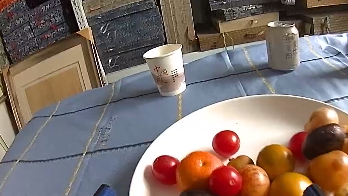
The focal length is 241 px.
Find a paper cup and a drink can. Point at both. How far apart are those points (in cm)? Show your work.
Paper cup: pixel (165, 73), depth ≈ 41.3 cm
Drink can: pixel (283, 46), depth ≈ 41.3 cm
Gap across the image ≈ 22.0 cm
Depth gap = 41.3 − 41.3 = 0.0 cm
Distance = √(gap across the image² + depth gap²) = √(22.0² + 0.0²) = 22.0 cm
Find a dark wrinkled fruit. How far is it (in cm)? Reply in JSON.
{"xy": [323, 135], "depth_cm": 19.4}
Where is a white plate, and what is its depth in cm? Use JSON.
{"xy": [251, 119], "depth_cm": 30.8}
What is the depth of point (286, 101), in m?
0.30
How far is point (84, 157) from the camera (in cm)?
32.7
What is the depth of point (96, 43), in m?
1.17
